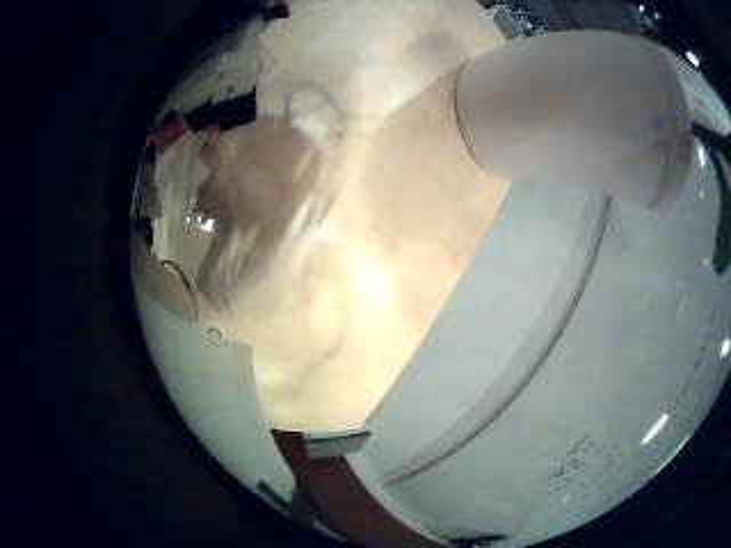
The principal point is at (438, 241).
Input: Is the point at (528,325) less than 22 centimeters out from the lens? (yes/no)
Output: No.
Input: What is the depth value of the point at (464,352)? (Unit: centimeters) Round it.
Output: 63
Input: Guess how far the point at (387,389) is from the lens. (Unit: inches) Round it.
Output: 9
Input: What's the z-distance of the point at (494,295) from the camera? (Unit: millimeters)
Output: 658
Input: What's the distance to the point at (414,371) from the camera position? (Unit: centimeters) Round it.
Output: 73
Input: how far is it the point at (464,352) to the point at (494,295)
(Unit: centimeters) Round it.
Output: 27
